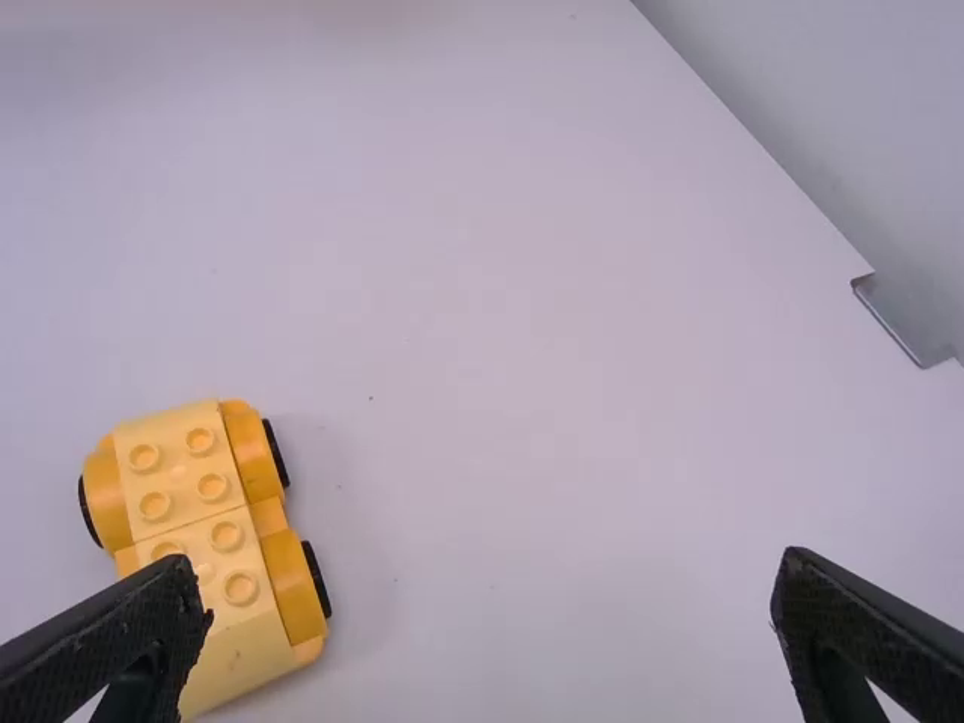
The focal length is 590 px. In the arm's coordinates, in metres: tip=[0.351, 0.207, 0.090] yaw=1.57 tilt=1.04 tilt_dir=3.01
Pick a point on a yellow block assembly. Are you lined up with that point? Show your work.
Yellow block assembly: at (189, 481)
Going straight down, the gripper lands at: (408, 672)
Error right in the image ~ -0.074 m
Error up in the image ~ 0.047 m
Image right, in the arm's axes = (cos(yaw), sin(yaw)) = (cos(1.57), sin(1.57)) = (0.001, 1.000)
Image up, in the arm's axes = (-sin(yaw), cos(yaw)) = (-1.000, 0.001)
Move = error right * image right + error up * image up = -0.074 * (0.001, 1.000) + 0.047 * (-1.000, 0.001) = (-0.047, -0.074) m
Goal = tip + move = (0.351, 0.207) + (-0.047, -0.074) = (0.304, 0.133) m
Length of the move = sqrt((-0.047)**2 + (-0.074)**2) = 0.088 m
Lined up (within 0.02 m)? 0.088 >= 0.02, so no
